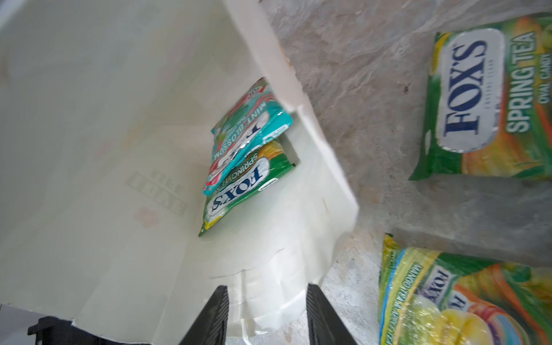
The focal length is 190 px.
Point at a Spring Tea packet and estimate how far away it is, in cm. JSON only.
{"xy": [487, 124], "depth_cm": 14.5}
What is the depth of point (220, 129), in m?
0.28
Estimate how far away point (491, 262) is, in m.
0.14
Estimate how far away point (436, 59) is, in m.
0.18
